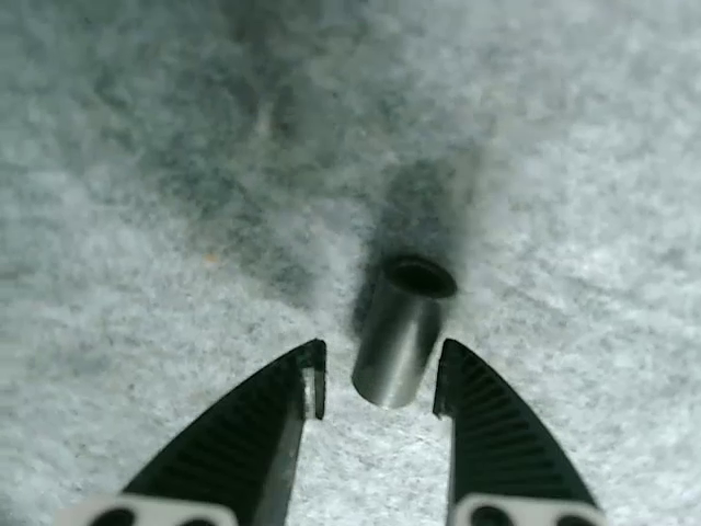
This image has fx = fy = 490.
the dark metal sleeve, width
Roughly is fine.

16 mm

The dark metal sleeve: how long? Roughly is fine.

36 mm

